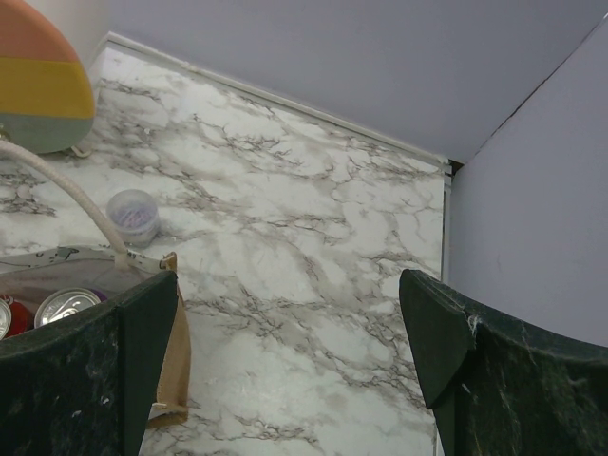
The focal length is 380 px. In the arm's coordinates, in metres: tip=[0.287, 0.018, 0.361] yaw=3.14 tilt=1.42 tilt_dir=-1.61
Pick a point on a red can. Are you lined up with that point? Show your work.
Red can: pixel (22, 320)
Going straight down, the gripper lands at: (225, 390)
Offset right in the picture ≈ -0.190 m
Offset up in the picture ≈ 0.041 m
Picture right, in the arm's axes = (cos(yaw), sin(yaw)) = (cos(3.14), sin(3.14)) = (-1.000, 0.002)
Picture up, in the arm's axes = (-sin(yaw), cos(yaw)) = (-0.002, -1.000)
Move = offset right * picture right + offset up * picture up = -0.190 * (-1.000, 0.002) + 0.041 * (-0.002, -1.000) = (0.190, -0.041) m
New position = tip + move = (0.287, 0.018) + (0.190, -0.041) = (0.477, -0.023) m
Distance to move = sqrt(0.190^2 + (-0.041)^2) = 0.194 m
Lined up (within 0.02 m)? 0.194 >= 0.02, so no
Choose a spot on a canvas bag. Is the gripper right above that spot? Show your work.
Canvas bag: pixel (108, 270)
Going straight down, the gripper lands at: (225, 390)
Offset right in the picture ≈ -0.130 m
Offset up in the picture ≈ 0.095 m
Picture right, in the arm's axes = (cos(yaw), sin(yaw)) = (cos(3.14), sin(3.14)) = (-1.000, 0.002)
Picture up, in the arm's axes = (-sin(yaw), cos(yaw)) = (-0.002, -1.000)
Move = offset right * picture right + offset up * picture up = -0.130 * (-1.000, 0.002) + 0.095 * (-0.002, -1.000) = (0.130, -0.095) m
New position = tip + move = (0.287, 0.018) + (0.130, -0.095) = (0.417, -0.077) m
Distance to move = sqrt(0.130^2 + (-0.095)^2) = 0.161 m
Lined up (within 0.02 m)? 0.161 >= 0.02, so no
